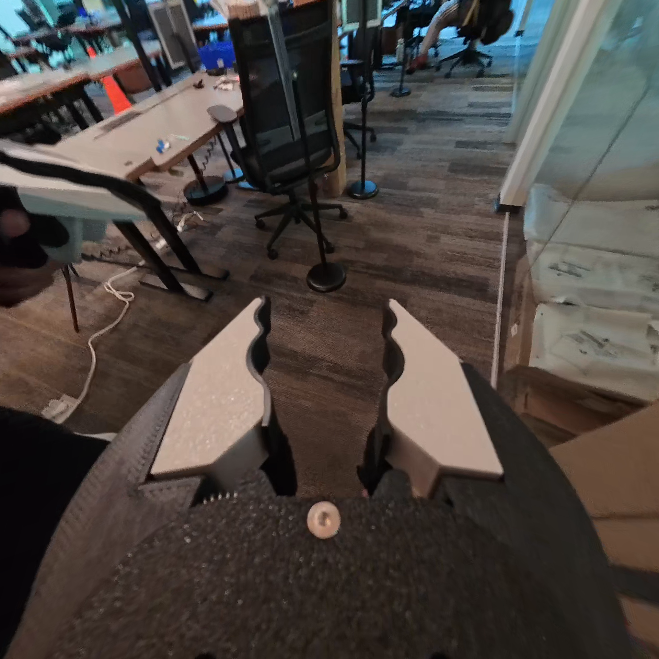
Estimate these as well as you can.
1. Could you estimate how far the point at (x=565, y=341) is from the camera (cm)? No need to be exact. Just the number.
108
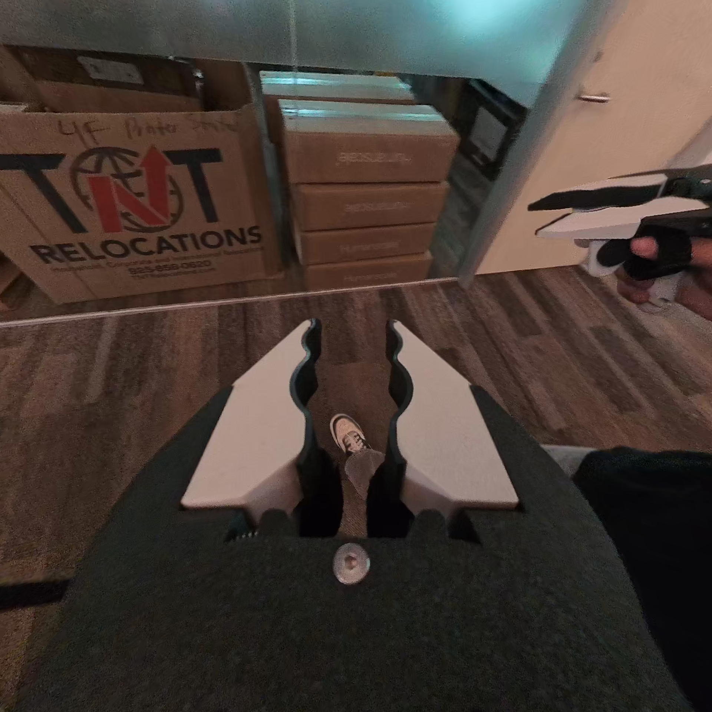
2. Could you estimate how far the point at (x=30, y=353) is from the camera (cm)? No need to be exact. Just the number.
128
